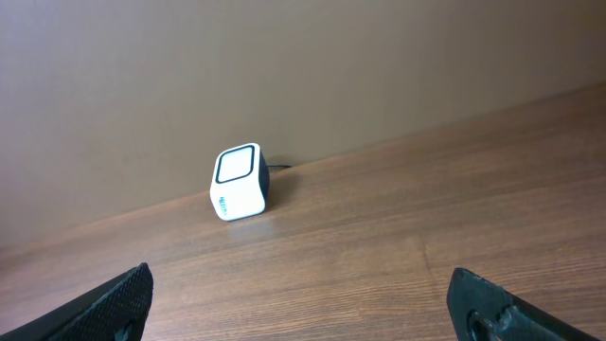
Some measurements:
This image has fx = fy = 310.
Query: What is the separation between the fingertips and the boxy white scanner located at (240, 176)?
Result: 432 mm, roughly.
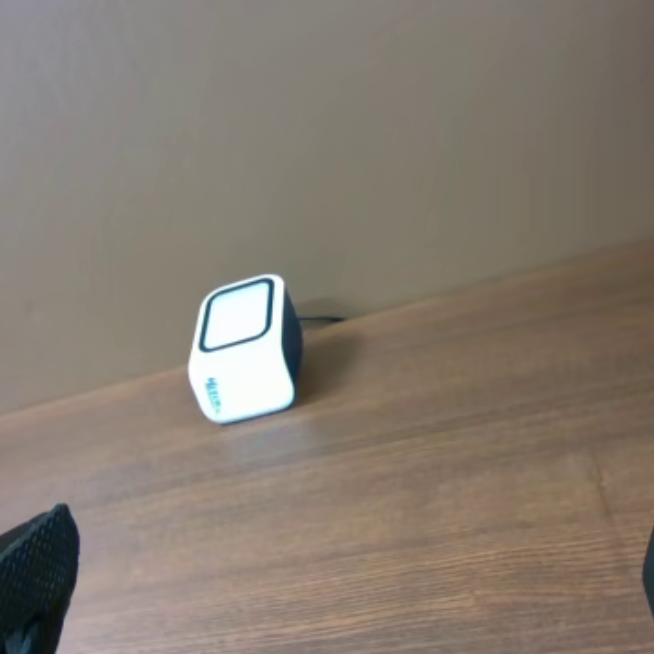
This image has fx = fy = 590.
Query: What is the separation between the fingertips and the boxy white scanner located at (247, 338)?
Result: 432 mm, roughly.
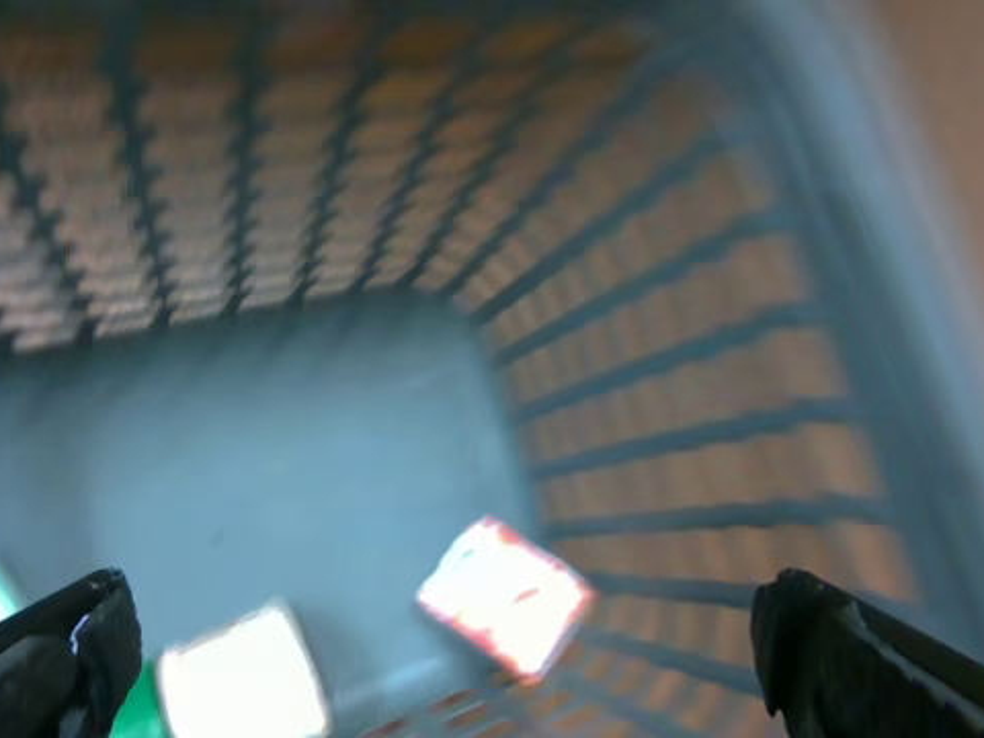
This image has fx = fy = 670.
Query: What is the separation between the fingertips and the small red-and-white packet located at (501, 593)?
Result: 298 mm, roughly.
